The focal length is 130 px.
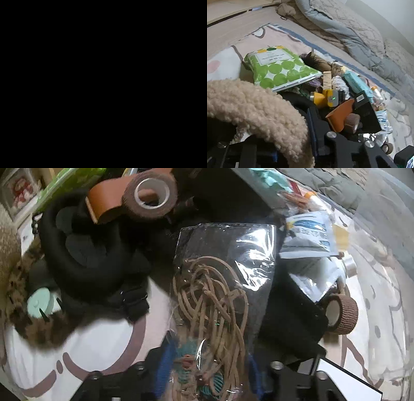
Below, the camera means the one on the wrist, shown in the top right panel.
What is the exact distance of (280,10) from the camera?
28.60 inches

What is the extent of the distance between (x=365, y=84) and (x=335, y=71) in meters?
0.13

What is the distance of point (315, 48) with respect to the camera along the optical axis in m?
0.59

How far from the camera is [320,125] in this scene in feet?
0.30

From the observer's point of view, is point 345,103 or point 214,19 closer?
point 345,103

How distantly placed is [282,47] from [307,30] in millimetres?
537

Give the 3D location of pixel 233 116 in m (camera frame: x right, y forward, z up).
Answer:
(-0.045, 0.063, -0.020)

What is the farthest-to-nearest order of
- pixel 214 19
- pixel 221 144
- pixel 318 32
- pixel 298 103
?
pixel 318 32, pixel 214 19, pixel 298 103, pixel 221 144

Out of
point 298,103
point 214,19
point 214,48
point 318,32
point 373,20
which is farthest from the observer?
point 373,20

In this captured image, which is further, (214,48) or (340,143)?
(214,48)

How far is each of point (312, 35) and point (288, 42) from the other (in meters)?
0.31

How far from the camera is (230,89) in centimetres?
6.8

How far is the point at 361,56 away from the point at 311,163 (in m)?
0.84

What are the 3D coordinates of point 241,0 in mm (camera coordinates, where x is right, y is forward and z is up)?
(-445, 618, 564)

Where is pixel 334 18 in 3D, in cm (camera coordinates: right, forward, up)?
(17.0, 75.1, 43.6)

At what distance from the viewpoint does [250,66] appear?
26.5 centimetres

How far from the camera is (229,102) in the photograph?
65 mm

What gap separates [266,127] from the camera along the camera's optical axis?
7.0cm

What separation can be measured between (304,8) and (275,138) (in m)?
0.80

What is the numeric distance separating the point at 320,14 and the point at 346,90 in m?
0.59

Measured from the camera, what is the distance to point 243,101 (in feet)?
0.23

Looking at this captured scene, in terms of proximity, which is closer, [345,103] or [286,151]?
[286,151]

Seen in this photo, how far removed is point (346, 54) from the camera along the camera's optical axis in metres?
0.80
